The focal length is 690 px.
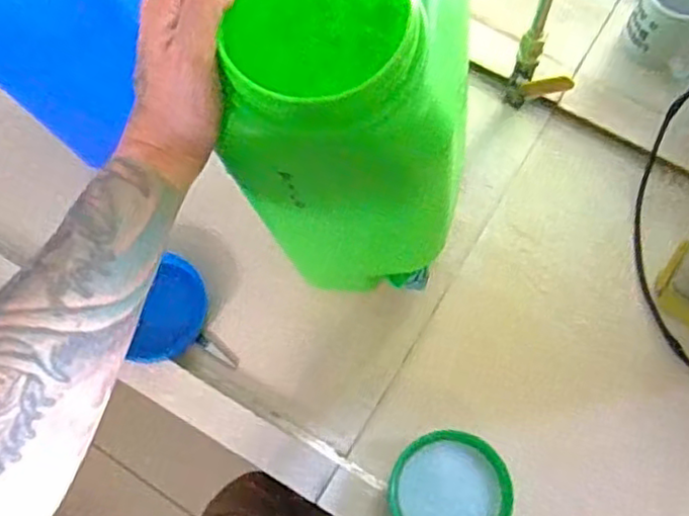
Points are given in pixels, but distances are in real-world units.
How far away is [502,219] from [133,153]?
49.1cm

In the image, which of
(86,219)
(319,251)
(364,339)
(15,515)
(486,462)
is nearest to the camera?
(15,515)

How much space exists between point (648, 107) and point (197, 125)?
58.8cm

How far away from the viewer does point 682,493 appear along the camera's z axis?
0.688 metres

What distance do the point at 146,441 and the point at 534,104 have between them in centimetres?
102.8

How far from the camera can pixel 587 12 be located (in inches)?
33.87

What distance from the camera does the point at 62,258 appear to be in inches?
14.72

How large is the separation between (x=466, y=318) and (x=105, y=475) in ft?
3.133

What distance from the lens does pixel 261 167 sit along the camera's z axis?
1.467 ft

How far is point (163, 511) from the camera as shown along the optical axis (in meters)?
1.400

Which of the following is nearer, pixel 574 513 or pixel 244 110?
pixel 244 110

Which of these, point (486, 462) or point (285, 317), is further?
point (285, 317)

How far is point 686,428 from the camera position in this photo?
70.5 cm

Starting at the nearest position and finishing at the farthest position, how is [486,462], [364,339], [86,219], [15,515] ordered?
[15,515]
[86,219]
[486,462]
[364,339]

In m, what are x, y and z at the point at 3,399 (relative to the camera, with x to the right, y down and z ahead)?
(-0.154, 0.065, 0.323)

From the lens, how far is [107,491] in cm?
139.8

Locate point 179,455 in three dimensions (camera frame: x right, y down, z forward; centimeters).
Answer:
(-33.6, 40.9, 141.8)

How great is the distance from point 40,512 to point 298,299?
18.70 inches

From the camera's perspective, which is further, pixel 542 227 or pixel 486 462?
pixel 542 227

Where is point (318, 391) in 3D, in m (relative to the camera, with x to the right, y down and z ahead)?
(-0.028, 0.151, 0.770)

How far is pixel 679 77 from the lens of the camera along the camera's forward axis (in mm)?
796

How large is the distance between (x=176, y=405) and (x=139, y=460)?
74.6cm

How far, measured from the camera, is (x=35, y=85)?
2.088 ft
